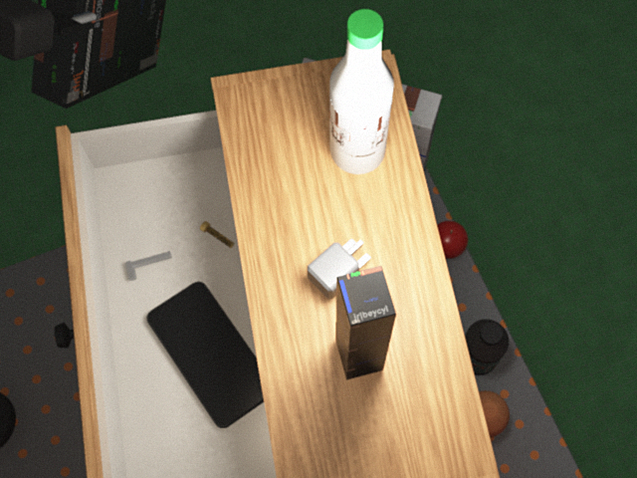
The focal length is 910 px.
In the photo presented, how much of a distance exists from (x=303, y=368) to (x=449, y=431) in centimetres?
15.4

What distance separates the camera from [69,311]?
1.402m

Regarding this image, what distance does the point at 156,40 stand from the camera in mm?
1408

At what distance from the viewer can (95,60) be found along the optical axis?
1279 mm

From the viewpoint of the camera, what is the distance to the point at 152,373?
1006 mm

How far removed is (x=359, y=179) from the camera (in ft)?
3.180

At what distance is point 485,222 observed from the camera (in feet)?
7.779

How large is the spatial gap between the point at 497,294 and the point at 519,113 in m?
0.532

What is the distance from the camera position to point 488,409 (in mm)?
1270

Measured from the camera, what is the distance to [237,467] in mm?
968

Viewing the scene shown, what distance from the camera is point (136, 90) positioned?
2.528 meters

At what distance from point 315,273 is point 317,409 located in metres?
0.132

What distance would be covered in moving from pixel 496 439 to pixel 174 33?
1684mm

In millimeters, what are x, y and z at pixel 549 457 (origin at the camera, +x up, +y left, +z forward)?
(-317, -336, 1310)

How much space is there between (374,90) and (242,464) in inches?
16.62

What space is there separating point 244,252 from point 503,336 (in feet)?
1.599

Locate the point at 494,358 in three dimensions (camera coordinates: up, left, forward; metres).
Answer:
(-0.169, -0.247, 1.272)

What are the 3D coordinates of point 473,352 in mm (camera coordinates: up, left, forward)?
(-159, -218, 1275)
